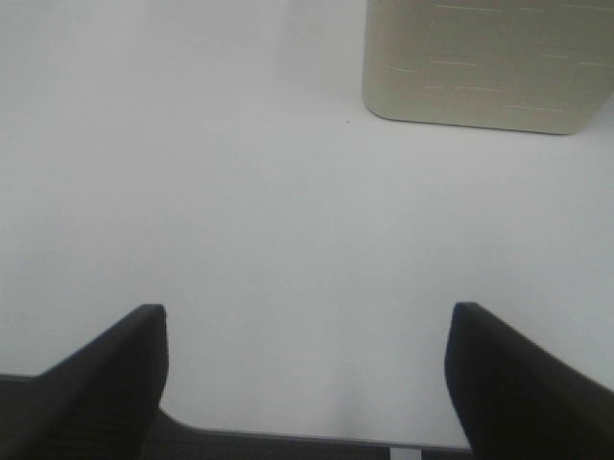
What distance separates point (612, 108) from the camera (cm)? 47.5
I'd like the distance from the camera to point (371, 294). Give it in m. 0.362
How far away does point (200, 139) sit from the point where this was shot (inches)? 17.3
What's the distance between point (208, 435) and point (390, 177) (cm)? 24.9
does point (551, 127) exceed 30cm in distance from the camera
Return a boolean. true
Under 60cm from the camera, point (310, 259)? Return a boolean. true
